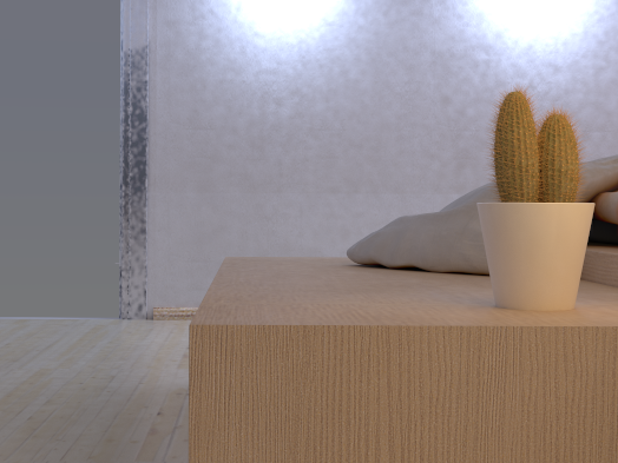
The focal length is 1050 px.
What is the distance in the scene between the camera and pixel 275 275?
75.3 inches

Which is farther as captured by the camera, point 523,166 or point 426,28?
point 426,28

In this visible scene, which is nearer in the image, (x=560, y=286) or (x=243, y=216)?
(x=560, y=286)

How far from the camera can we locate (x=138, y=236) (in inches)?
154

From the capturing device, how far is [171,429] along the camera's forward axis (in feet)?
6.60

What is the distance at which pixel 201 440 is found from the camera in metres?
1.10

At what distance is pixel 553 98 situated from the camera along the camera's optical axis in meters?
3.99

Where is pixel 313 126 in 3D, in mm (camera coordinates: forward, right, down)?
(3943, 15, -396)

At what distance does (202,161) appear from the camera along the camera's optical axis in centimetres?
392

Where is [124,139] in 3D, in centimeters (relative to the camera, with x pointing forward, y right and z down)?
(390, -69, -35)

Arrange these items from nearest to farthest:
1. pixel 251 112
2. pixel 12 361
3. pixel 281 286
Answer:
pixel 281 286 < pixel 12 361 < pixel 251 112

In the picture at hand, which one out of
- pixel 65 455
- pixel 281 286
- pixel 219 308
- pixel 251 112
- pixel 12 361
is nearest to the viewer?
pixel 219 308

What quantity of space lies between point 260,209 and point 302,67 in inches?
21.9

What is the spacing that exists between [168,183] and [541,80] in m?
1.46

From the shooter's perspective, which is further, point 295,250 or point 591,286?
point 295,250

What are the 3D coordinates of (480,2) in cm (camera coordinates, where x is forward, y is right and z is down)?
(396, 65, -86)

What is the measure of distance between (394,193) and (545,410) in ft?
9.39

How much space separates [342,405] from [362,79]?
2.94 m

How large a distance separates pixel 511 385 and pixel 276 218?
2849mm

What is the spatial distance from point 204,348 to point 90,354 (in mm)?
1995

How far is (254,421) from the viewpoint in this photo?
3.63 feet

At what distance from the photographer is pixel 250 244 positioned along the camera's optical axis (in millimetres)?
3941

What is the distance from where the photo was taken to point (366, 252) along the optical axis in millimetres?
2172
